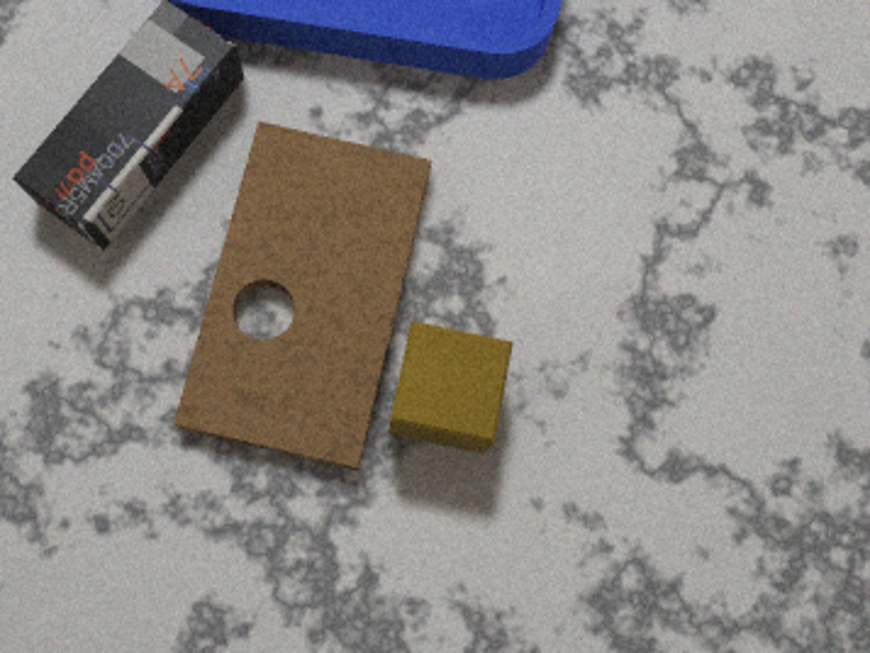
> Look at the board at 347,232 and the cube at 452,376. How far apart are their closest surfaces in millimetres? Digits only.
7
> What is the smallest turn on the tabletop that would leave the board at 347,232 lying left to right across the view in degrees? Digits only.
77
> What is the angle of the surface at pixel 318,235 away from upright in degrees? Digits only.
90
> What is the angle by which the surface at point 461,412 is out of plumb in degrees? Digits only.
90
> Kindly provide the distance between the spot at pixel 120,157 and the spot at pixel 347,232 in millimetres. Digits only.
87
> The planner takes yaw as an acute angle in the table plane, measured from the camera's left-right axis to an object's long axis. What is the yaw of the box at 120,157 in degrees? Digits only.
55
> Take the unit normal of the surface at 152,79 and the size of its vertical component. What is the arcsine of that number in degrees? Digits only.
90
